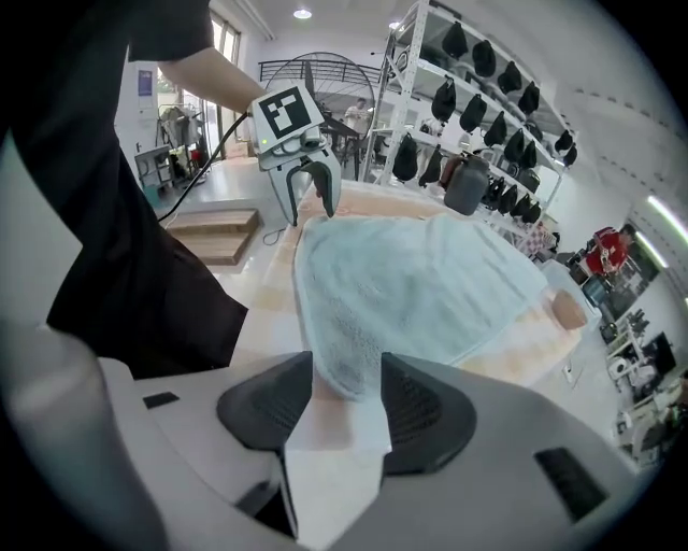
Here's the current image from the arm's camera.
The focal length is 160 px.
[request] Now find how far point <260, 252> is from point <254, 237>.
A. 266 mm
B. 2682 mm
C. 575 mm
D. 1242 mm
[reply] A
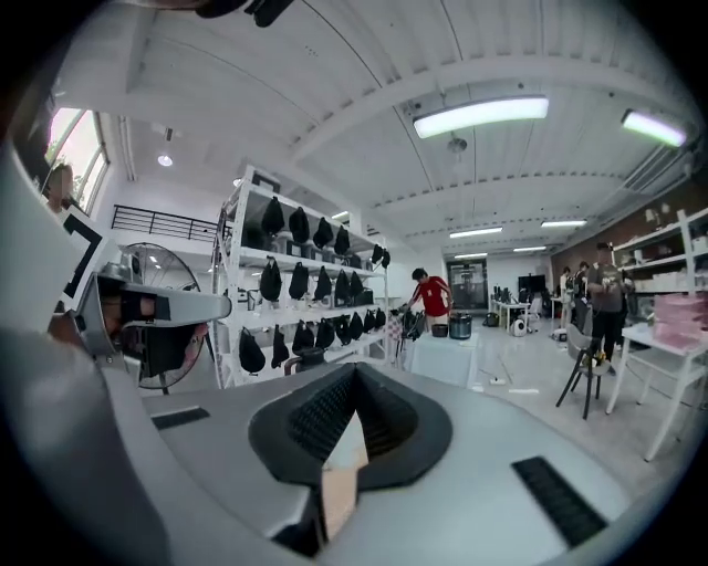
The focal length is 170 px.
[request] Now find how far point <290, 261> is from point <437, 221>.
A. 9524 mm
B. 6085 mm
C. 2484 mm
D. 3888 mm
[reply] D
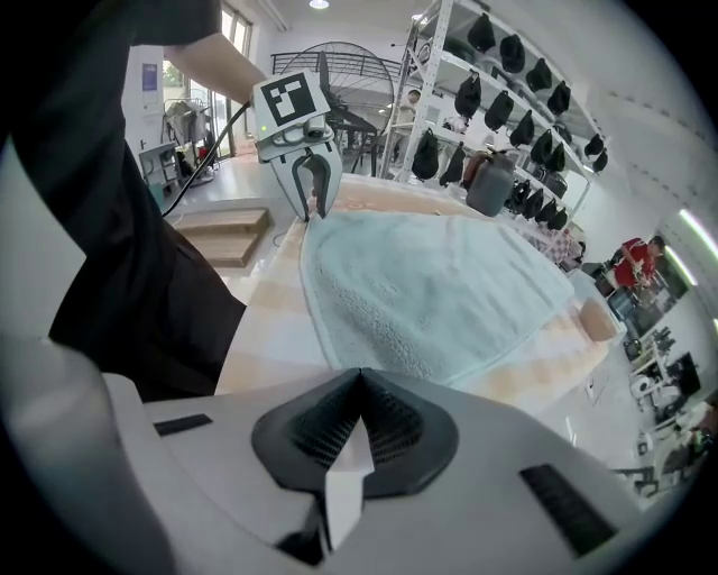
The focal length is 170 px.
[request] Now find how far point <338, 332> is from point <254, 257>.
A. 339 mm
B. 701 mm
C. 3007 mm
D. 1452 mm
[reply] D
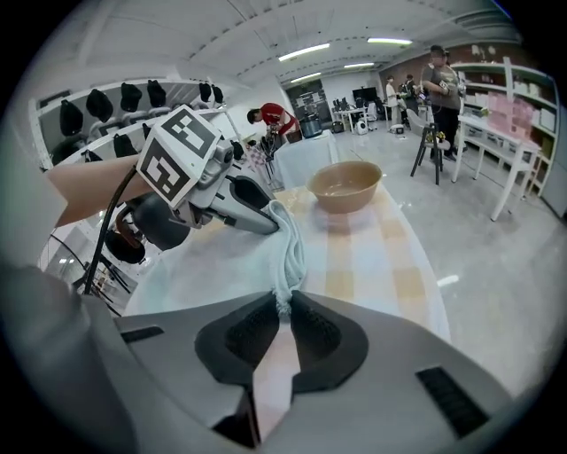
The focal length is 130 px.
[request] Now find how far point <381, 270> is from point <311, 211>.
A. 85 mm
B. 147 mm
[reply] B
